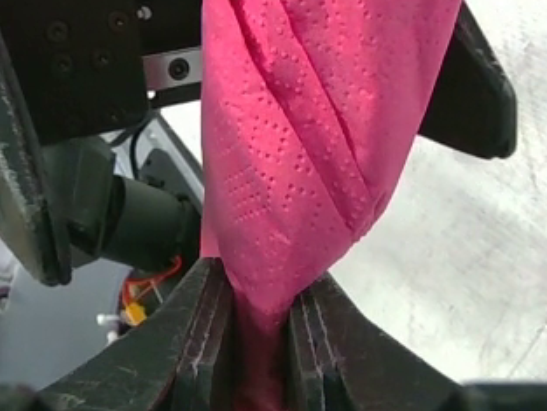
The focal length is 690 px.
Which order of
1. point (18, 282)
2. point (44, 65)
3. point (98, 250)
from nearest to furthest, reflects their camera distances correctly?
point (44, 65), point (98, 250), point (18, 282)

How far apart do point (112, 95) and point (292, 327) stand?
91 mm

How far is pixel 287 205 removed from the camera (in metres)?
0.108

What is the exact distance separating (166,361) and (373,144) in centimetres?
4.5

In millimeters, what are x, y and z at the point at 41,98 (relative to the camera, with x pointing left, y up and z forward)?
(56, 26, 164)

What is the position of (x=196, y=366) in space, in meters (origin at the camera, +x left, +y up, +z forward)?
(0.010, -0.020, 0.087)

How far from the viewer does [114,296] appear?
0.594 metres

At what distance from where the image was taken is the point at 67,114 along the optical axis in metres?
0.167

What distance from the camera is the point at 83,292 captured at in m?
0.648

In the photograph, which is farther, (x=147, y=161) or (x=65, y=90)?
(x=147, y=161)

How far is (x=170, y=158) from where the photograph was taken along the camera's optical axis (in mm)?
580

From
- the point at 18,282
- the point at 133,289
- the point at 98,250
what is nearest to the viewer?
the point at 98,250

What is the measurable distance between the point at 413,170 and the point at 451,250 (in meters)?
0.055

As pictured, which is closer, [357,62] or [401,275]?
[357,62]

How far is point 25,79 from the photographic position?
0.161 meters

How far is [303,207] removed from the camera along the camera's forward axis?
0.352 feet

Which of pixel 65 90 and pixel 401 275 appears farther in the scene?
pixel 401 275

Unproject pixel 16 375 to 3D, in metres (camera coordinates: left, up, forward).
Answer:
(0.265, -0.174, 0.710)

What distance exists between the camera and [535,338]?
0.295 meters

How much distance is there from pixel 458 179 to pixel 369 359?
278mm

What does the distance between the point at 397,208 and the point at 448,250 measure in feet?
0.143

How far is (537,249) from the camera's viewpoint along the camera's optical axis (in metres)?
0.307

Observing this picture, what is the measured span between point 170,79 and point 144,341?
0.101m
